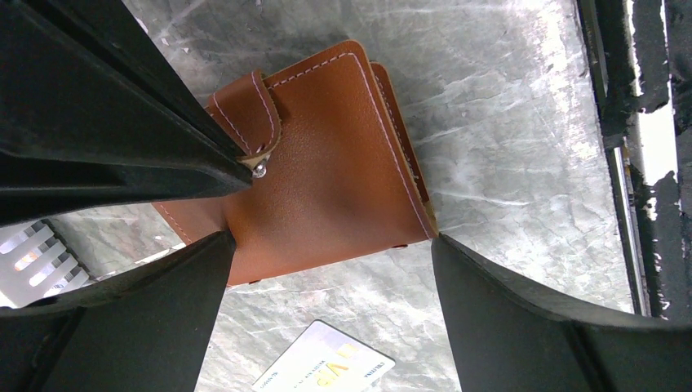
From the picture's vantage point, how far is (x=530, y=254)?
15.3 cm

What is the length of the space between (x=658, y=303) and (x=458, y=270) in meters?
0.11

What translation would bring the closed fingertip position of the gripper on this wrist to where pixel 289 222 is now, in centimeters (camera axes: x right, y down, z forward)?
(-1.6, -0.8, -0.9)

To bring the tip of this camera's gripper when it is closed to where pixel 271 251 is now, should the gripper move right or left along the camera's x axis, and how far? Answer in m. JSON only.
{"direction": "left", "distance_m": 0.025}

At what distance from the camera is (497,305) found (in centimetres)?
8.6

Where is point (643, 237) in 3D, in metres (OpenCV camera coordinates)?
(0.121, 0.016, 0.142)

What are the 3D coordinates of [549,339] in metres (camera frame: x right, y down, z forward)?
(0.037, 0.026, 0.064)

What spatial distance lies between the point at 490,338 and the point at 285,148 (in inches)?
3.38

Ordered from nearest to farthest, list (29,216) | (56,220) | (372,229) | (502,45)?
(29,216) → (502,45) → (372,229) → (56,220)

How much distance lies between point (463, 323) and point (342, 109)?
0.255ft

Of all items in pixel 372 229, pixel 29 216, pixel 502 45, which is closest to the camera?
pixel 29 216

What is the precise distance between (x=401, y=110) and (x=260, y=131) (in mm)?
51

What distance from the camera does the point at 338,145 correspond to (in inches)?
4.73

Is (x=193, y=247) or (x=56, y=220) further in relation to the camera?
(x=56, y=220)

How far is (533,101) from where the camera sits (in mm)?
122

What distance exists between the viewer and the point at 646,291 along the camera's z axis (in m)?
0.15

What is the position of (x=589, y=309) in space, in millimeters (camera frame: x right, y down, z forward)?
(52, 23, 74)

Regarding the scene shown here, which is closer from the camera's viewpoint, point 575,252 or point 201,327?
point 201,327

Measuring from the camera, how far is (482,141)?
0.13m

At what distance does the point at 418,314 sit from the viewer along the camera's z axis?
179 mm

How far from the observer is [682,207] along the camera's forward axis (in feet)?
0.44

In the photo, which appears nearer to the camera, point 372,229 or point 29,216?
point 29,216

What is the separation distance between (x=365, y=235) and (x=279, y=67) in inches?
2.75

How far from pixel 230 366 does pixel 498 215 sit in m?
0.18

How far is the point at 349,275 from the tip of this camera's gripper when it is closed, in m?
0.03

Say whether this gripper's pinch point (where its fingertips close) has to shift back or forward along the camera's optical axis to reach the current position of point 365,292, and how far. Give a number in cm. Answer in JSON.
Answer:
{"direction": "forward", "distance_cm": 2.6}

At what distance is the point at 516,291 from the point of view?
0.281ft
